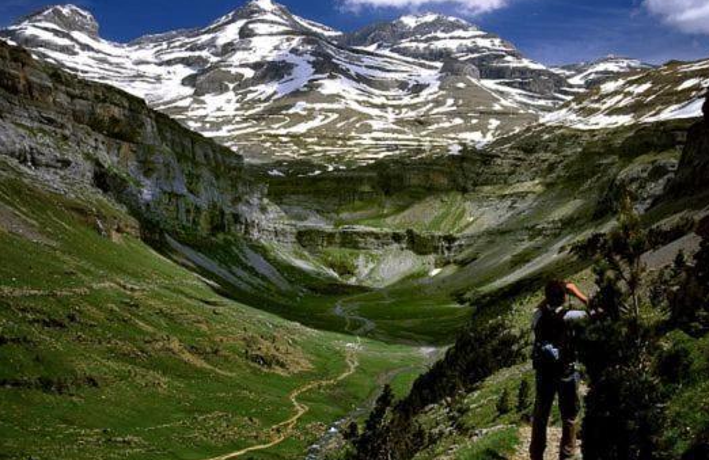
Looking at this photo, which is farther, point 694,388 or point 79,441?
point 79,441

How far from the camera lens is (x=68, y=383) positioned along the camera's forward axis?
60.9 metres

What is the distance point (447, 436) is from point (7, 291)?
2324 inches

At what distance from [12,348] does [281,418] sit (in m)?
28.3

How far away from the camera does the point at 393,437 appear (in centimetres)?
3289

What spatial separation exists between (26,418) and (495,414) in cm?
4055

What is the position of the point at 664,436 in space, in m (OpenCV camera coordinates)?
(7.64, 5.09, 15.90)

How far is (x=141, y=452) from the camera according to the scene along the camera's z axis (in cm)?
5277

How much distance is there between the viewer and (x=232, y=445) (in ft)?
196

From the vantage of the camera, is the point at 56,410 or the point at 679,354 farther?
the point at 56,410

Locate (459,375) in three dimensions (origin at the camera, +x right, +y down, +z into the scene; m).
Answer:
(9.74, 13.47, 59.47)

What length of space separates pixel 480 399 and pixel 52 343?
47697 millimetres

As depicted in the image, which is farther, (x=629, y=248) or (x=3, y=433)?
(x=3, y=433)

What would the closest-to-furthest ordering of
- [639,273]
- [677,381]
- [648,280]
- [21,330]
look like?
[677,381] → [639,273] → [648,280] → [21,330]

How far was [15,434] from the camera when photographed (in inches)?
1901

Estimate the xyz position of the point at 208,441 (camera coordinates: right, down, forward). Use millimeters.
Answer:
(-13569, 19685, 59069)

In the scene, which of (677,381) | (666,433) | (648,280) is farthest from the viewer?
(648,280)

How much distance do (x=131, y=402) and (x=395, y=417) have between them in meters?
30.1

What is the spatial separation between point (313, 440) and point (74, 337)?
2952 cm

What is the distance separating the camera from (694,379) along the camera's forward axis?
19.9 meters

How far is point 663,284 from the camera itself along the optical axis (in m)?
43.7

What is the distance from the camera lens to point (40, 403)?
55993mm

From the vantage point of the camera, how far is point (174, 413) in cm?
6470
